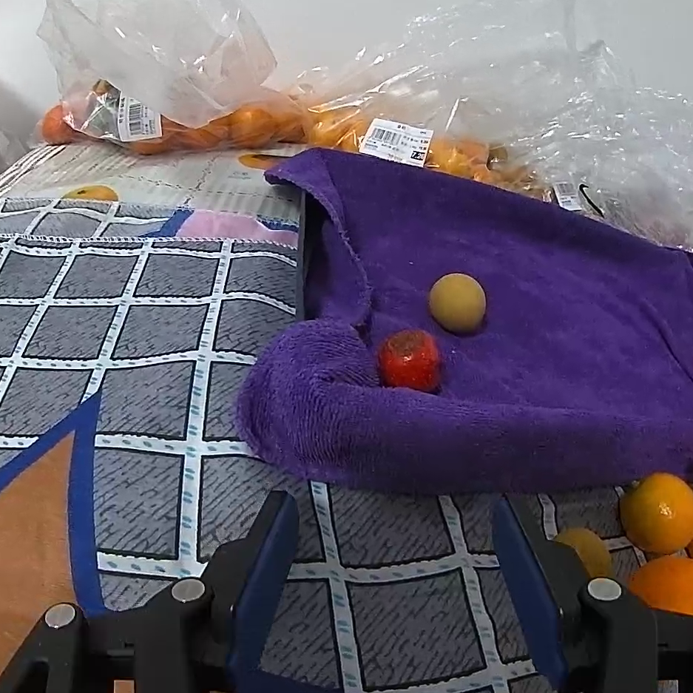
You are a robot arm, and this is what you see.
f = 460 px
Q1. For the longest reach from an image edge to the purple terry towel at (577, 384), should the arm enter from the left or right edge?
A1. Left

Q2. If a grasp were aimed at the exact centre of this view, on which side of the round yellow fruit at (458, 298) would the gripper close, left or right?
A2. Left

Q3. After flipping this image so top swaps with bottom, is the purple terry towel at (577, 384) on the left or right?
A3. Right

